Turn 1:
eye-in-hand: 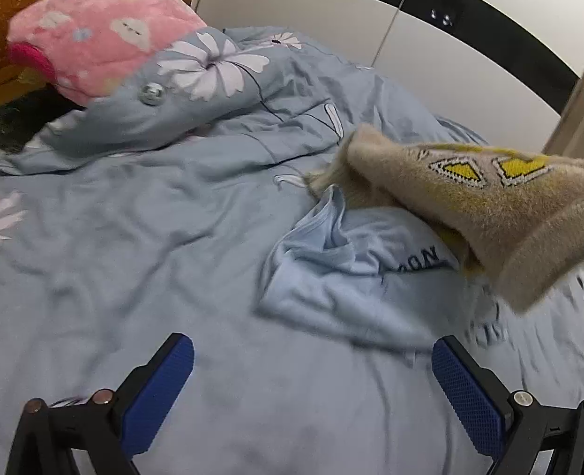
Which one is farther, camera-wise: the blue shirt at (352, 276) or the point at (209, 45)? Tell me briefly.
Probably the point at (209, 45).
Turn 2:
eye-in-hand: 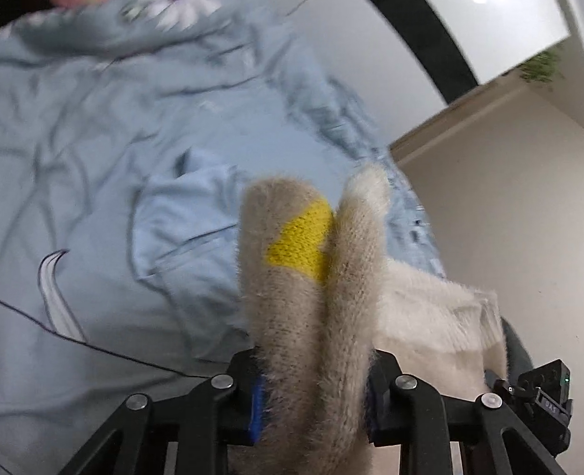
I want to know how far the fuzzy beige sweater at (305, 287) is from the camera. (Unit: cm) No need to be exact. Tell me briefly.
I'd estimate 10 cm.
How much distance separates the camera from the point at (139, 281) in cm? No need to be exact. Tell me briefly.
Close to 27 cm.
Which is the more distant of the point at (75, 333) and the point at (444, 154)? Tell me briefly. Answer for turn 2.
The point at (444, 154) is the more distant one.
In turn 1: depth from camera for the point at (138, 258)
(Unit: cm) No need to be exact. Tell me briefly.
22 cm or so.
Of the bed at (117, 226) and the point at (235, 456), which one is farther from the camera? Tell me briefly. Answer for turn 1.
That's the bed at (117, 226).
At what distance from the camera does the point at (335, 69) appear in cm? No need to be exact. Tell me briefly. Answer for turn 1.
Maybe 59 cm.
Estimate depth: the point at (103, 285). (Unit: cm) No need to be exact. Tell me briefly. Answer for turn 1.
Its depth is about 19 cm.
